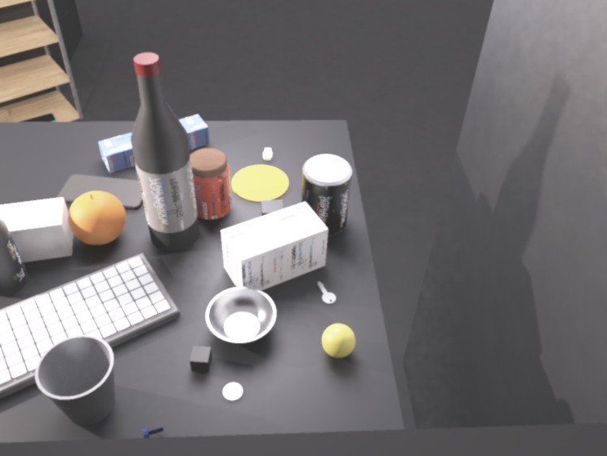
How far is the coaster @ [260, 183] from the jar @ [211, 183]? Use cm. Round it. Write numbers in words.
Fourteen centimetres.
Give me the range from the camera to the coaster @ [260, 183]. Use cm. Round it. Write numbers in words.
One hundred three centimetres.
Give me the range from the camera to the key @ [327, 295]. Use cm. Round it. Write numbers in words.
Eighty-five centimetres.
